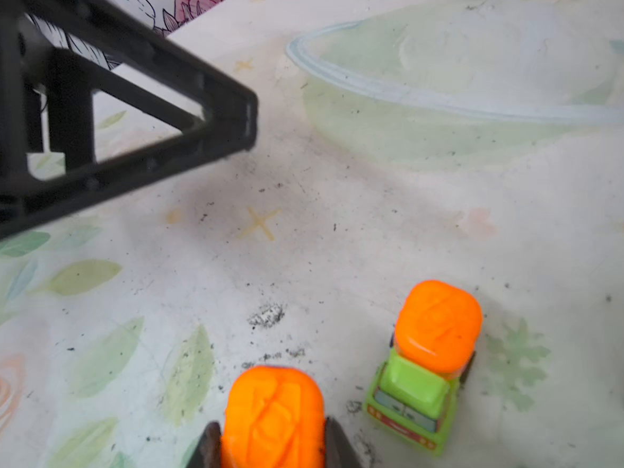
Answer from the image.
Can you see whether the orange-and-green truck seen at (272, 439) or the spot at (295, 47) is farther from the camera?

The spot at (295, 47) is more distant.

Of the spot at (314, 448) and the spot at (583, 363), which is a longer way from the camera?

It's the spot at (583, 363).

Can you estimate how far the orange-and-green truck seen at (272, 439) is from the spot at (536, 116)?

roughly 8.9 inches

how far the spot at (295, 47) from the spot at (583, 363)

Best guess: 11.8 inches.

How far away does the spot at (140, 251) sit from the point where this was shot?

It's 8.7 inches away.

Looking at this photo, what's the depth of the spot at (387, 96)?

Estimated at 10.3 inches.

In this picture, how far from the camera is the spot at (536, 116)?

About 8.8 inches.

